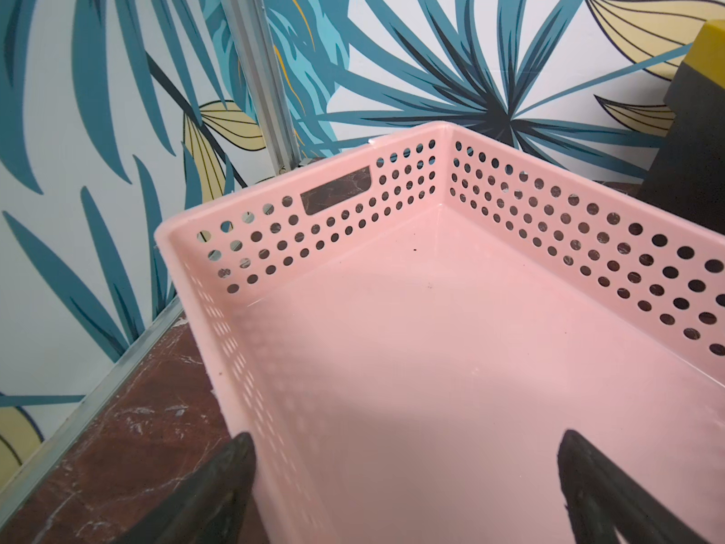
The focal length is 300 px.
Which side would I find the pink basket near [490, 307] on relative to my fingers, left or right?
Right.
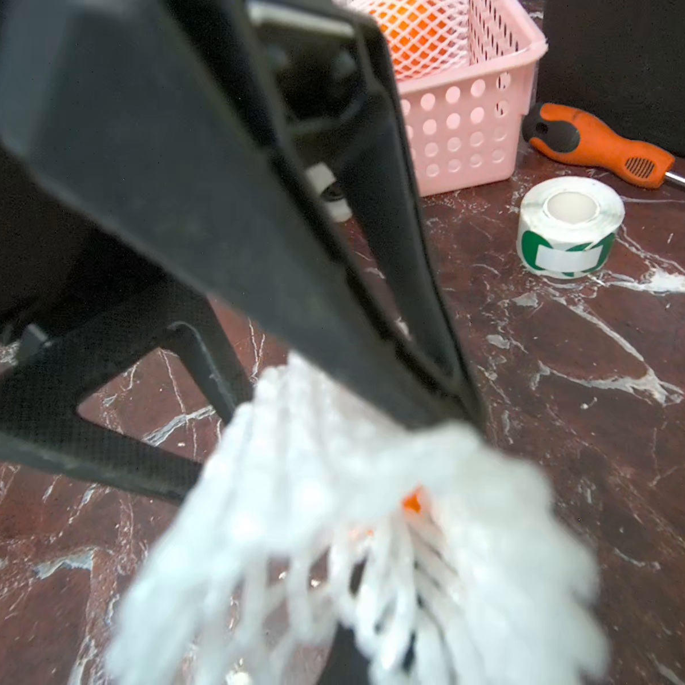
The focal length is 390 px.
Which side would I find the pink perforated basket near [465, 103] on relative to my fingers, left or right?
Right.
